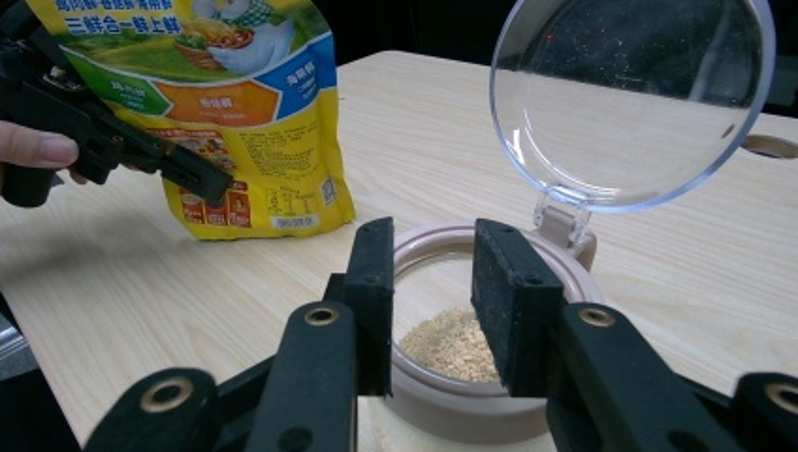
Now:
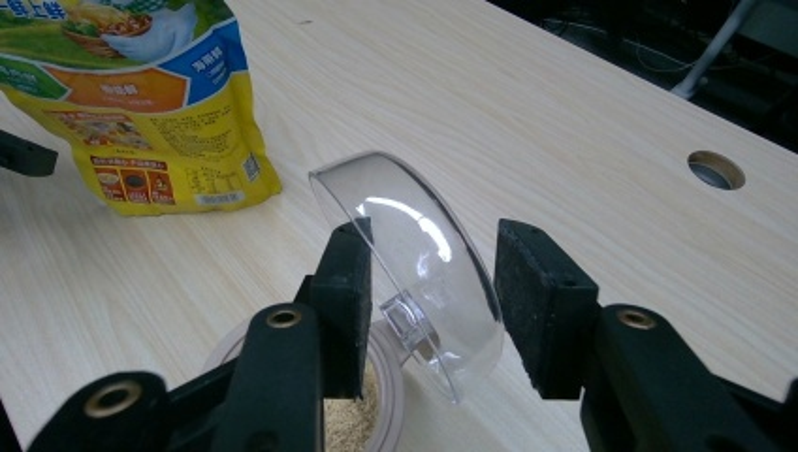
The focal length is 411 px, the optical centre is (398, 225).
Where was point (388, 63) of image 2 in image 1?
[425, 115]
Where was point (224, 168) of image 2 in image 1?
[303, 188]
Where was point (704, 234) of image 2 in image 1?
[794, 198]
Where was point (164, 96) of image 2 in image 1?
[256, 110]
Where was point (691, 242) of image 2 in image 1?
[783, 205]
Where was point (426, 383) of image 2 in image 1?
hidden
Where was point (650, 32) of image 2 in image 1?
hidden
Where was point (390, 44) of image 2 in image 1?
[423, 102]
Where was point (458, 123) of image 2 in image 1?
hidden
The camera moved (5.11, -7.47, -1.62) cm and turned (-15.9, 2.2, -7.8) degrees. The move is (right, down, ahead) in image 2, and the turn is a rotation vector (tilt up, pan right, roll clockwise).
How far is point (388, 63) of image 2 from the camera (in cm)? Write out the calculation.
Same point in image 1: (425, 115)
Lens distortion: small
Without the rotation = (425, 115) rotated by (15.9, -2.2, 7.8) degrees = (436, -15)
Disparity in y = -15 − 63 = -78 px
Pixels from centre = -15 − 225 = -240 px
Depth = (focal length × move down − pixels from centre × move ahead) / disparity = (411 × (-7.47) − (-240) × (-1.62)) / (-78) = (-3070.17 − 388.8) / (-78) = -3458.97 / (-78) = 44.3 cm
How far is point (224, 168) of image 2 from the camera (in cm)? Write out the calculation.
Same point in image 1: (303, 188)
Lens distortion: small
Without the rotation = (303, 188) rotated by (15.9, -2.2, 7.8) degrees = (293, 51)
Disparity in y = 51 − 168 = -117 px
Pixels from centre = 51 − 225 = -174 px
Depth = (focal length × move down − pixels from centre × move ahead) / disparity = (411 × (-7.47) − (-174) × (-1.62)) / (-117) = (-3070.17 − 281.88) / (-117) = -3352.05 / (-117) = 28.7 cm
